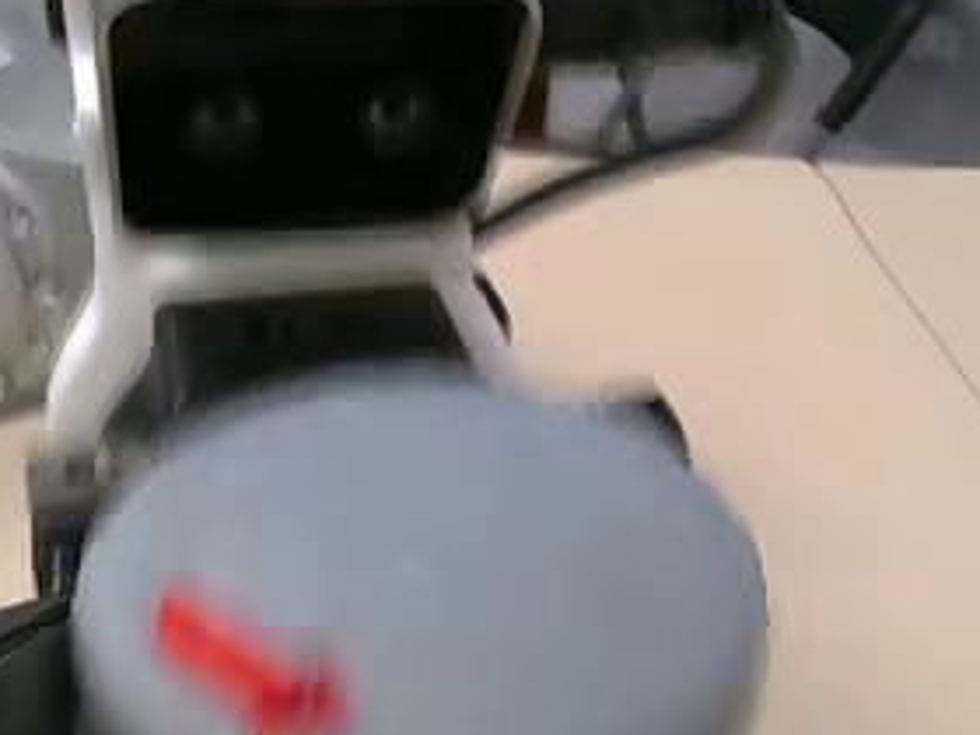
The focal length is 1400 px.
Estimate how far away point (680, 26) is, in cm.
15.9
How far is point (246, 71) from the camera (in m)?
0.134
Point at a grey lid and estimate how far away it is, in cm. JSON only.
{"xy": [530, 600], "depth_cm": 9.1}
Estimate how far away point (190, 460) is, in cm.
10.6
